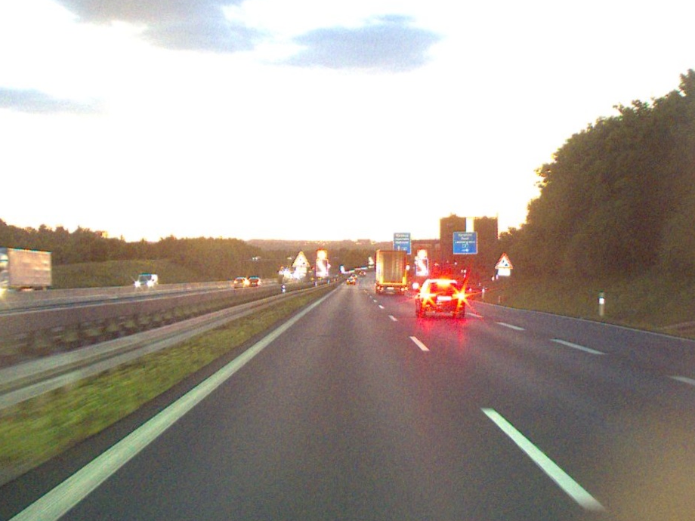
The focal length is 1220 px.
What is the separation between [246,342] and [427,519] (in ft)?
68.2

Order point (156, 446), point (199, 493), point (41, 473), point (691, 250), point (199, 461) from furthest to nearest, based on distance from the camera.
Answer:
point (691, 250)
point (156, 446)
point (199, 461)
point (41, 473)
point (199, 493)

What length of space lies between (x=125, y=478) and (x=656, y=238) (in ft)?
191

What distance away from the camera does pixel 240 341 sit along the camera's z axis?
27934 millimetres

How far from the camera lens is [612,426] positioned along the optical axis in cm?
1277

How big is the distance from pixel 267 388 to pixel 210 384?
0.97 meters

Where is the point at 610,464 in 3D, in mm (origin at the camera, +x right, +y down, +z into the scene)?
(2192, 1618, 10074)

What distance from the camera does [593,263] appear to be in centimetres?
7272

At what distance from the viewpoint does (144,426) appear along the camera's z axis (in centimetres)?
1254

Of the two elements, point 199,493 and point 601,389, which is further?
point 601,389

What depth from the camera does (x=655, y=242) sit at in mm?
65089

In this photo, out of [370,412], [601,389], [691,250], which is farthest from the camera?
[691,250]

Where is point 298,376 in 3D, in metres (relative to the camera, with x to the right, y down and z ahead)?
(-0.77, 1.71, 18.90)

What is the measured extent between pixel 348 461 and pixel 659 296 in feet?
148

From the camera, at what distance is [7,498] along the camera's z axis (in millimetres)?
8435

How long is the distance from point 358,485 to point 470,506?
1.13 m

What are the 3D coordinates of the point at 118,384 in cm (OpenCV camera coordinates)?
(-292, 151, 1561)

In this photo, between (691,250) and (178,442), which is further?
(691,250)

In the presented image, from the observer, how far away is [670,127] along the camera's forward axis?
67533 millimetres

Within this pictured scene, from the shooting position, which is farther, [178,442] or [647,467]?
[178,442]

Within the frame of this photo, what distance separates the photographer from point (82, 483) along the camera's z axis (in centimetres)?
908

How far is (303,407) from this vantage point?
567 inches

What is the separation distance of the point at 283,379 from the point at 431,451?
307 inches
